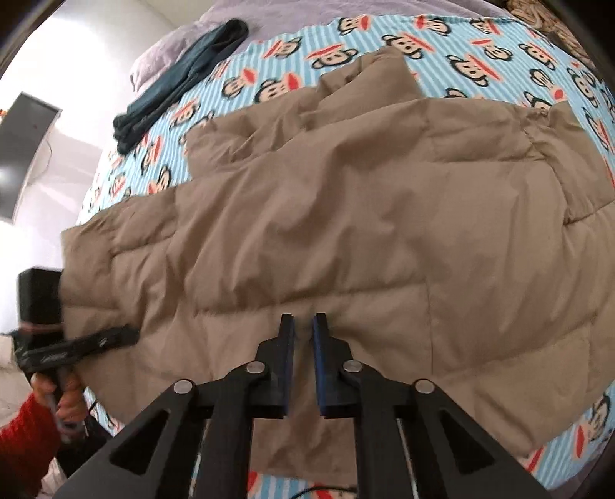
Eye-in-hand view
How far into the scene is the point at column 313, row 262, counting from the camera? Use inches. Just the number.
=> 5.2
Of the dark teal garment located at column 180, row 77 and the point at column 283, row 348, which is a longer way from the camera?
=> dark teal garment located at column 180, row 77
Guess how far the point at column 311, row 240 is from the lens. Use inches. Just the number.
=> 5.3
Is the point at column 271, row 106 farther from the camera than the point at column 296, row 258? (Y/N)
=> Y
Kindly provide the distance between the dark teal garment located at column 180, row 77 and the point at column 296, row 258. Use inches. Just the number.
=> 22.0
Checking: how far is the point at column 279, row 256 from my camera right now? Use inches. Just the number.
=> 5.5
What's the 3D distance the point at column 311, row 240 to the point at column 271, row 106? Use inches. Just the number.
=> 6.8
